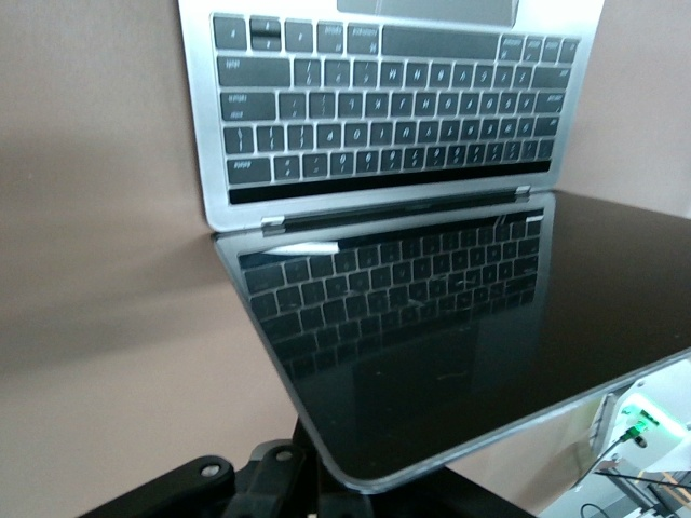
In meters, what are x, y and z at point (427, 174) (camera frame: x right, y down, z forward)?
(0.059, -0.068, 0.316)

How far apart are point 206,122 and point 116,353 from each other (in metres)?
0.163

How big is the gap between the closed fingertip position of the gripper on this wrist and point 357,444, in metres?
0.061

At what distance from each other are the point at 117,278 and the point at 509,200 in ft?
0.964

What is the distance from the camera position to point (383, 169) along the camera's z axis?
0.299 meters

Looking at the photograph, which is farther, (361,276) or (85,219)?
(85,219)

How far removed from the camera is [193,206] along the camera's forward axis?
0.257 meters

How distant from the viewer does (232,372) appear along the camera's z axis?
323mm

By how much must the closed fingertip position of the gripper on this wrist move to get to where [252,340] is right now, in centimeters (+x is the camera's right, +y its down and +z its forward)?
(-6.3, -0.4, 15.3)

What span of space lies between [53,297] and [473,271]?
23.9 centimetres

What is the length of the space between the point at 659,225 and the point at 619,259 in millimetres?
81

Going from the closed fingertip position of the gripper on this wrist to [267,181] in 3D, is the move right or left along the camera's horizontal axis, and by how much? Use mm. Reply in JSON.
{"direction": "left", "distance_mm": 42}

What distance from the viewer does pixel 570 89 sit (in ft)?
1.115

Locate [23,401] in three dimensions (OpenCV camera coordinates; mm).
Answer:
(-206, 87, 262)

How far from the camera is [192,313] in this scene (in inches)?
11.29

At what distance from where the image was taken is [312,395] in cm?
12.4

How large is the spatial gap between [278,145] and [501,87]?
0.577 ft

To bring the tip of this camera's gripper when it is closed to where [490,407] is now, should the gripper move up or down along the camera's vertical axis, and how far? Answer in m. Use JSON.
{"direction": "up", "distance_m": 0.022}

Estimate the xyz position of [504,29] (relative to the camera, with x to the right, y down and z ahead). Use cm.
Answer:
(11.0, -16.5, 29.2)

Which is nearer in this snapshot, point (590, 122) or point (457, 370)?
point (457, 370)

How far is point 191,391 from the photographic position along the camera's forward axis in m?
0.314

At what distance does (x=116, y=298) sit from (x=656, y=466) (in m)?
0.809

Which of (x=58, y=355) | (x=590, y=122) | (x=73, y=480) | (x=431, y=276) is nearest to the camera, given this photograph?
(x=431, y=276)

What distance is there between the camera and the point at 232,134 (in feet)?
0.803

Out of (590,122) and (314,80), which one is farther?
(590,122)

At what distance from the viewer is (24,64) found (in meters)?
0.195

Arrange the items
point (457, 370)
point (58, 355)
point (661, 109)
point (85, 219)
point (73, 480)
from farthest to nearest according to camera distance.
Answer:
1. point (661, 109)
2. point (73, 480)
3. point (58, 355)
4. point (85, 219)
5. point (457, 370)
